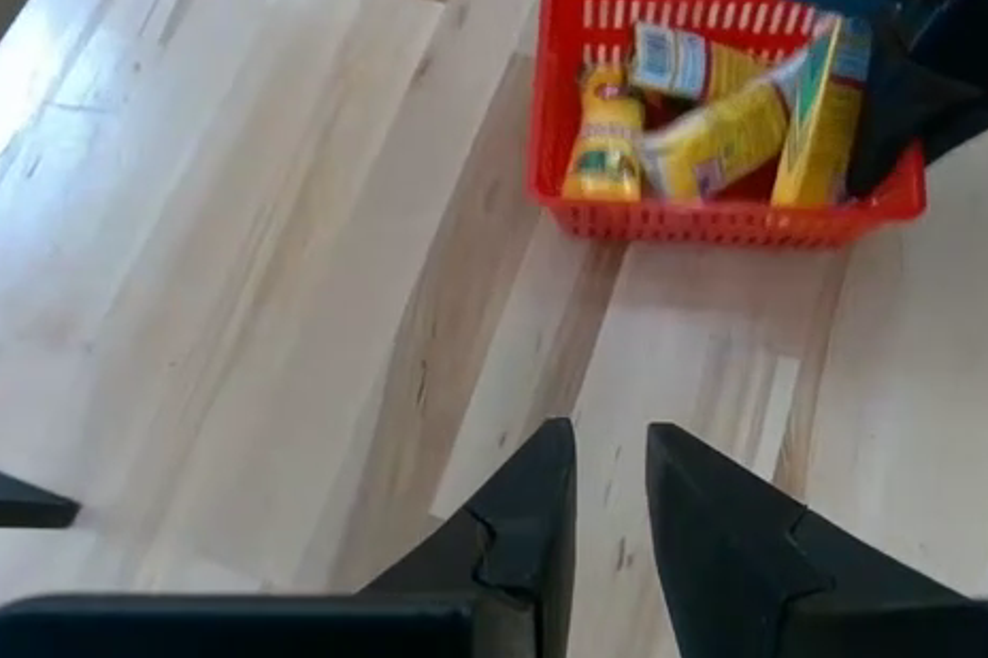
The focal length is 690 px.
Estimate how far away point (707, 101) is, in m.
0.297
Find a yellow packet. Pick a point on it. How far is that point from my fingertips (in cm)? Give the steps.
Where the fingertips would meet: at (607, 460), depth ≈ 11.0 cm
Yellow packet: at (603, 171), depth ≈ 28.0 cm
Forward = object depth − fingertip depth = 28.0 − 11.0 = 17.0 cm
Right of the fingertips ≈ 1.4 cm
Down from the fingertips ≈ -8.7 cm
Straight-line distance = √(forward² + right² + down²) = √(17.0² + 1.4² + (-8.7)²) = 19.1 cm
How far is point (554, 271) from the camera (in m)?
0.318
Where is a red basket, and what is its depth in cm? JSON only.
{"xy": [720, 5], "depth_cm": 28.8}
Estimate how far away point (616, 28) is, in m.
0.301
